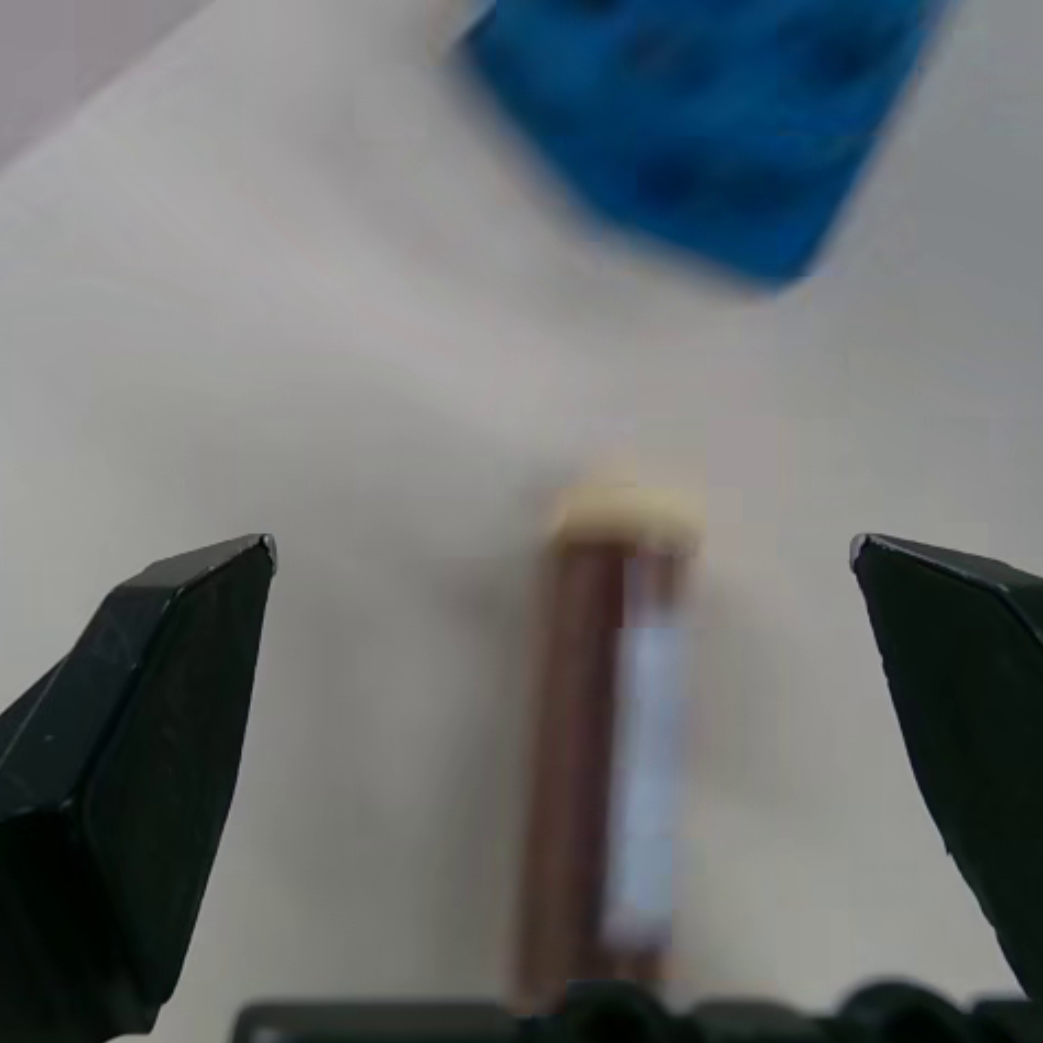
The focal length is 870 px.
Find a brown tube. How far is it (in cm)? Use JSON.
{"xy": [611, 703], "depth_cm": 15.4}
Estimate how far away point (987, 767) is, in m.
0.078
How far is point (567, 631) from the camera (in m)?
0.163
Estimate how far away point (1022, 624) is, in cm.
7.3
